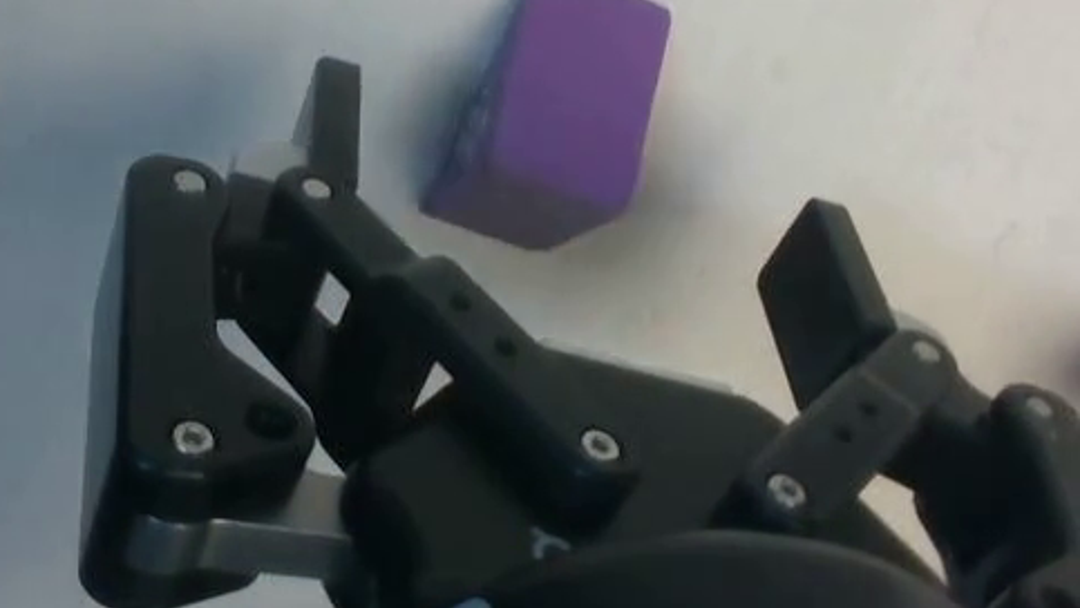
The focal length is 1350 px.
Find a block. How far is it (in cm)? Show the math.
Position in the image: (551, 106)
Edges: (482, 80), (642, 155)
Size in pixels = sqrt((642 - 482)^2 + (155 - 80)^2) = 177 px
Physical size ≈ 3.5 cm
Depth = focal length * physical size / size in pixels = 1350 * 3.5 / 177 = 26.7 cm
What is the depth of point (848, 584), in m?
0.116
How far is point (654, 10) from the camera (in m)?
0.262
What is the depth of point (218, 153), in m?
0.283
